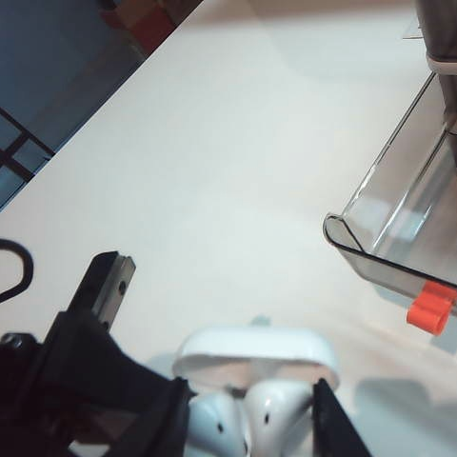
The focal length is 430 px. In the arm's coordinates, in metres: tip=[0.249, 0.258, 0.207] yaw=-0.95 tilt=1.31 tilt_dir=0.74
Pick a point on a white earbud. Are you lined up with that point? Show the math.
White earbud: pixel (269, 419)
Where the gripper would land if lowered vertically: (272, 410)
Offset right in the image ~ -0.001 m
Offset up in the image ~ -0.002 m
Image right, in the arm's axes = (cos(yaw), sin(yaw)) = (cos(-0.95), sin(-0.95)) = (0.582, -0.813)
Image up, in the arm's axes = (-sin(yaw), cos(yaw)) = (0.813, 0.582)
Move = offset right * image right + offset up * image up = -0.001 * (0.582, -0.813) + (-0.002) * (0.813, 0.582) = (-0.002, 0.000) m
Target = tip + move = (0.249, 0.258) + (-0.002, 0.000) = (0.247, 0.258) m
Distance to move = sqrt((-0.002)**2 + 0.000**2) = 0.002 m
Lined up (within 0.02 m)? 0.002 < 0.02, so yes
